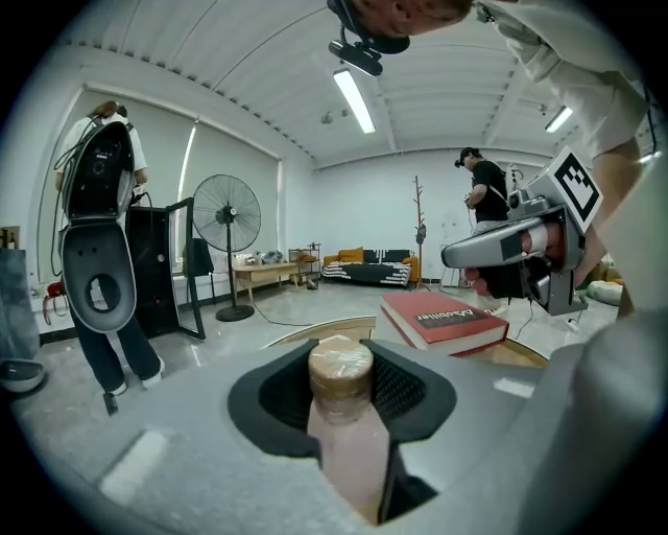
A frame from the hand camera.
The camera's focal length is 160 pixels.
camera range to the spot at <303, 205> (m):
3.30
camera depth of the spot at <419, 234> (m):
1.97
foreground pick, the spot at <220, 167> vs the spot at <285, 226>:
spot at <220, 167>
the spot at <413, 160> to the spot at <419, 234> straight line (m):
1.91
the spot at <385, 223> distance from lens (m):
3.06
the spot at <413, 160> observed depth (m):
2.67
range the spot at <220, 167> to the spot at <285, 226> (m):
1.49
